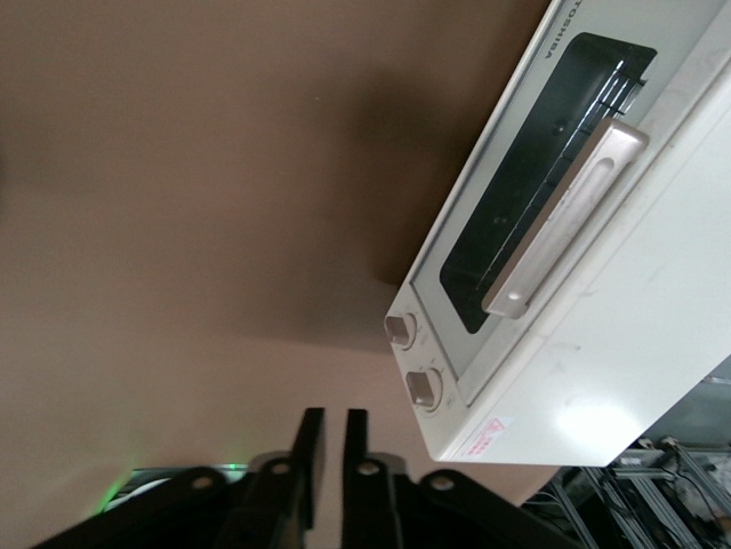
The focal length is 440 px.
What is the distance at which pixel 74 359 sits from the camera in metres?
0.463

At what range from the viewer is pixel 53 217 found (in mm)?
373

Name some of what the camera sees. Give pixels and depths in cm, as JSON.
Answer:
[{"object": "silver bar handle", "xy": [565, 219], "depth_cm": 25.7}]

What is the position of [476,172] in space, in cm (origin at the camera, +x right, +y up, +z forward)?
(9.6, 9.3, 39.6)

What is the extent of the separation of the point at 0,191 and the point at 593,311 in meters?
0.456

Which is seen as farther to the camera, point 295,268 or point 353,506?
point 295,268

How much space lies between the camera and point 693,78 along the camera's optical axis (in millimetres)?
221

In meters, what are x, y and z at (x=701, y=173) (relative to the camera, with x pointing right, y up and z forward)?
(0.178, 0.055, 0.234)

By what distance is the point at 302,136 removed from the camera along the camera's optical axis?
15.08 inches

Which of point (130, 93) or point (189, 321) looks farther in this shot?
point (189, 321)

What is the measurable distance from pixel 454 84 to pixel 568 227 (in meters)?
0.194

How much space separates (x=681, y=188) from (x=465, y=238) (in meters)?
0.181

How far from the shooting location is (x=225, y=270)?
1.455 ft

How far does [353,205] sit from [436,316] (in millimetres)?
135

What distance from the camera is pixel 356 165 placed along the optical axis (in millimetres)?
410

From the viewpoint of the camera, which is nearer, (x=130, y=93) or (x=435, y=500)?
(x=435, y=500)

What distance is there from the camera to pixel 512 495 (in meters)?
0.890

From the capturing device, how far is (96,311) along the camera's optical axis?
0.435 meters
